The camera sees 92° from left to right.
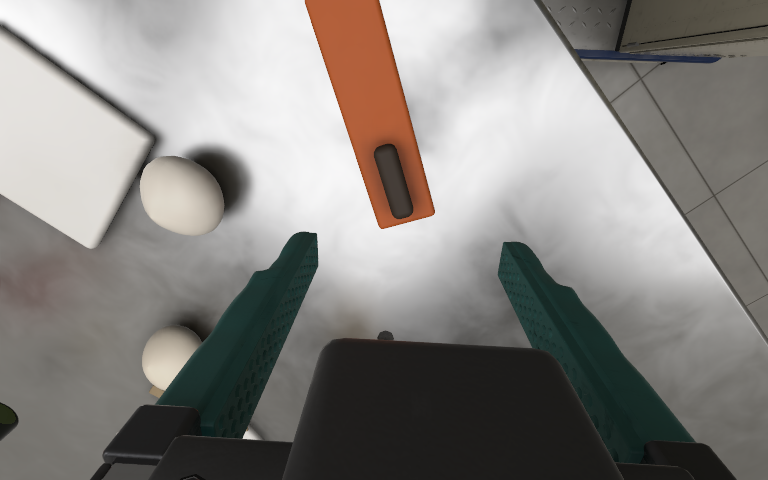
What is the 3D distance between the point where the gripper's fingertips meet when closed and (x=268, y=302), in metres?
0.072

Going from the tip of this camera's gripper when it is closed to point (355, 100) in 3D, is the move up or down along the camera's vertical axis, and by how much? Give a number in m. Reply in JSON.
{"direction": "up", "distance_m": 0.110}

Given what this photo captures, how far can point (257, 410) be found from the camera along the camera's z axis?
0.423m

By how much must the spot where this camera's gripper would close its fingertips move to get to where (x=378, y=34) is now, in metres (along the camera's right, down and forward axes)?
(-0.015, -0.150, 0.095)

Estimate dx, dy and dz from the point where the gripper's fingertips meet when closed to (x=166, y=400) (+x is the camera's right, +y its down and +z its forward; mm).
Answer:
(-56, 27, -90)

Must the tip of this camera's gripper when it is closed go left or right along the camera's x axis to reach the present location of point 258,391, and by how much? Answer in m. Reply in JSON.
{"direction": "left", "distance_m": 0.044}

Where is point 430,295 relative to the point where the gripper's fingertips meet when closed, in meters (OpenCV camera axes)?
(0.033, 0.046, 0.186)

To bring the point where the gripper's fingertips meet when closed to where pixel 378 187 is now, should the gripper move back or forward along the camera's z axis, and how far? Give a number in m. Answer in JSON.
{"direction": "forward", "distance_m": 0.138}

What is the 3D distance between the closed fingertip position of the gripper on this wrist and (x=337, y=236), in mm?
174

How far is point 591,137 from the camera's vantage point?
0.291 m

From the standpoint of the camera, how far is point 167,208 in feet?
0.892

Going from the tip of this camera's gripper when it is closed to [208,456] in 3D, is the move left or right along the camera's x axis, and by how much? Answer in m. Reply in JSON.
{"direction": "left", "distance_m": 0.037}

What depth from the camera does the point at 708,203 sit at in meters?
1.162

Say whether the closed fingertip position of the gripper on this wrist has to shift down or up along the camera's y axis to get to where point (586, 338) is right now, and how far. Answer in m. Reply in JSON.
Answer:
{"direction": "down", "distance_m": 0.020}

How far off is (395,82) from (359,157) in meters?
0.061

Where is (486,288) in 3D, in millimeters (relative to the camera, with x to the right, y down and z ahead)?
(95, 45, 348)

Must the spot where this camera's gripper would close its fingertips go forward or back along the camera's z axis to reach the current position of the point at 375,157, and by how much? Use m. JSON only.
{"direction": "forward", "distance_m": 0.114}

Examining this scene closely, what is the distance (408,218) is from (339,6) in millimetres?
162

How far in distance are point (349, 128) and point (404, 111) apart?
4.4 centimetres

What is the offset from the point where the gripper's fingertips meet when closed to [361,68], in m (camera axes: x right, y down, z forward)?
(-0.027, -0.130, 0.104)
